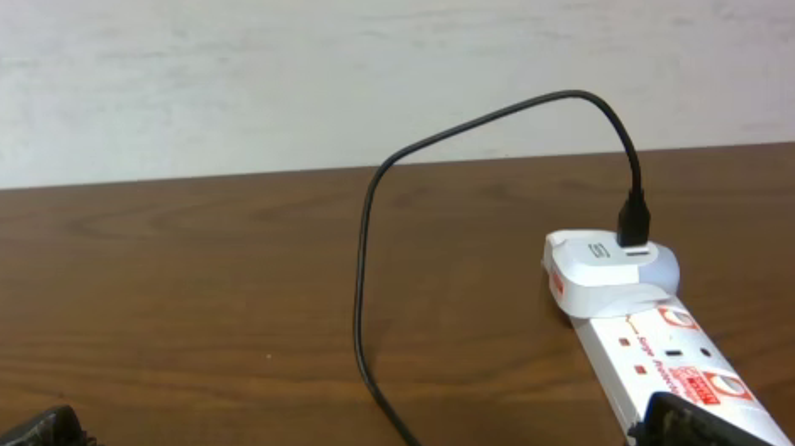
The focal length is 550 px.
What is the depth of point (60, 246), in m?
0.519
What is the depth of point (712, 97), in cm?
56.0
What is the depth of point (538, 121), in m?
0.587
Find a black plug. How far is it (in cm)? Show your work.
Location: (634, 217)
Edges: (633, 190), (633, 245)
Apparent span = 245 - 190 = 55 px
True span ~ 3.2 cm
Distance from the camera = focal length * true span / apparent span = 550 * 3.2 / 55 = 32.0 cm
